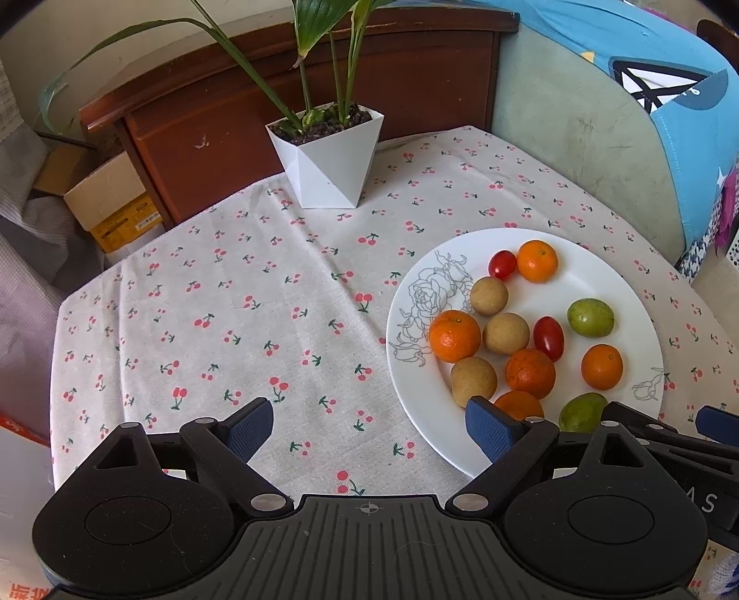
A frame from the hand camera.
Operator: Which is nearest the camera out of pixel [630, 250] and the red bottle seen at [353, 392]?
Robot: No red bottle in view, so I can't say.
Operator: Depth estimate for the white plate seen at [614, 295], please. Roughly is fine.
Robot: 222 mm.
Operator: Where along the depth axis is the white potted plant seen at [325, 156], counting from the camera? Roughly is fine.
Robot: 263 mm.
